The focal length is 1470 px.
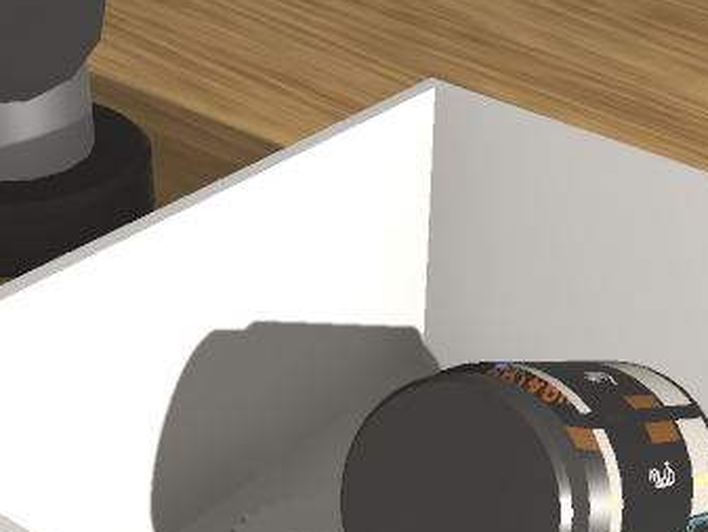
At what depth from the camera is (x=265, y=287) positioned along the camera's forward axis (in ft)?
1.601

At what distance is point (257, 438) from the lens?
1.684 feet

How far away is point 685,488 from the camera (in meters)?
0.412

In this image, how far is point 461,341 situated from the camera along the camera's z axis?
0.568 meters

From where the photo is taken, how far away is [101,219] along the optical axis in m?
0.645

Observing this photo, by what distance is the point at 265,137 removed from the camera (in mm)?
767
